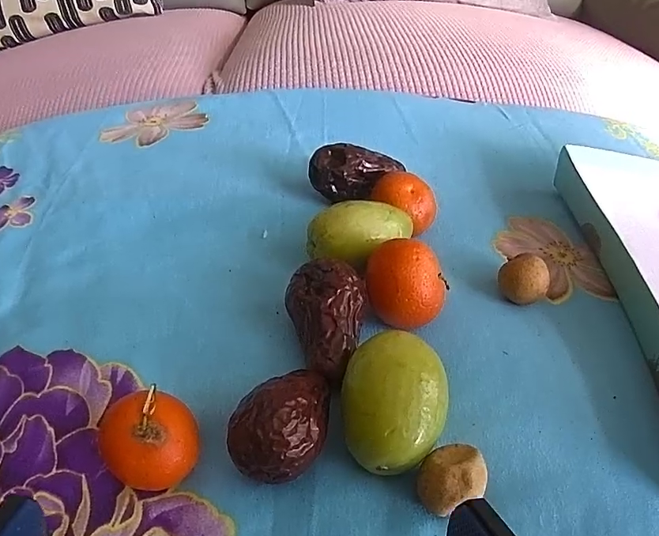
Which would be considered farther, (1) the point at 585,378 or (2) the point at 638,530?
(1) the point at 585,378

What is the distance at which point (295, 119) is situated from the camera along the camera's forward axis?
36.6cm

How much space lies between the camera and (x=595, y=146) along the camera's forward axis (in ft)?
1.197

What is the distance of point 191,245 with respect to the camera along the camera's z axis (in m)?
0.257

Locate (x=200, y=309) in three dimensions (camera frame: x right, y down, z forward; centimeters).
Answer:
(-6.0, 1.9, 22.1)

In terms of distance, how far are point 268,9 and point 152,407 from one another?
2.826 ft

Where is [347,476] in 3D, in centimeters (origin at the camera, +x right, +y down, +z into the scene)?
(0.8, 7.3, 16.1)

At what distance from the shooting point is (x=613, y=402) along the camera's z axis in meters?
0.186

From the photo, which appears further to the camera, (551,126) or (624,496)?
(551,126)

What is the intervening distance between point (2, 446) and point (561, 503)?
0.738 ft

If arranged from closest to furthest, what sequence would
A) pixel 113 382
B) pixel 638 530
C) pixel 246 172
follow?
1. pixel 638 530
2. pixel 113 382
3. pixel 246 172

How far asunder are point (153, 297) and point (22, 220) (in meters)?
0.137

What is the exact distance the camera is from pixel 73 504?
0.473 feet

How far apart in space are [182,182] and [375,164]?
0.406 ft

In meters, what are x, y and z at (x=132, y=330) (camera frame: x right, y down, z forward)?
(-0.091, 0.027, 0.210)

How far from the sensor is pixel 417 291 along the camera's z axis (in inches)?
7.88

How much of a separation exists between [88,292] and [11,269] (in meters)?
0.064

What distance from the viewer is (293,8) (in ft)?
2.418

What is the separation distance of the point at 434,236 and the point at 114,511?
21.0 centimetres

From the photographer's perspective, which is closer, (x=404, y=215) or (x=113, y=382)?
(x=113, y=382)

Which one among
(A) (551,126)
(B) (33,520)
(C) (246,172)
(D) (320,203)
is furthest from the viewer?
(A) (551,126)

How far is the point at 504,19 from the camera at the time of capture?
0.635 meters

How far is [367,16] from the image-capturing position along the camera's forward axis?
60.6 centimetres
